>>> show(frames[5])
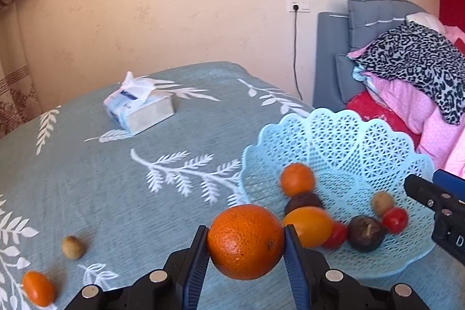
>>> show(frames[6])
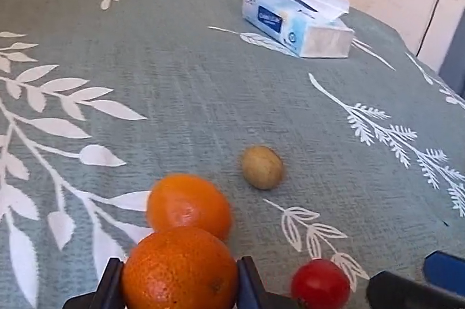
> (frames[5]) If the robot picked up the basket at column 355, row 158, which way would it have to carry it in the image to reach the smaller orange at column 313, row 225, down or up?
Down
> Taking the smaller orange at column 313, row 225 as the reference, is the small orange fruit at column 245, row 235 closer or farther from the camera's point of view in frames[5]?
Closer
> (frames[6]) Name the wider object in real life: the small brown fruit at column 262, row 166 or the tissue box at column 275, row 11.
The tissue box
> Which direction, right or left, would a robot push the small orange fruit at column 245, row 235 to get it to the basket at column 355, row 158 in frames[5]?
Right
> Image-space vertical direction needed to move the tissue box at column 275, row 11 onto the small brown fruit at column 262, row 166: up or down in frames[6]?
Down
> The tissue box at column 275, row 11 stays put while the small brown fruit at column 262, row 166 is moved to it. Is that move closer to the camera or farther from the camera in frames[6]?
Farther
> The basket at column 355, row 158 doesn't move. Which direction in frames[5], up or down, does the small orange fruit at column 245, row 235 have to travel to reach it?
Up
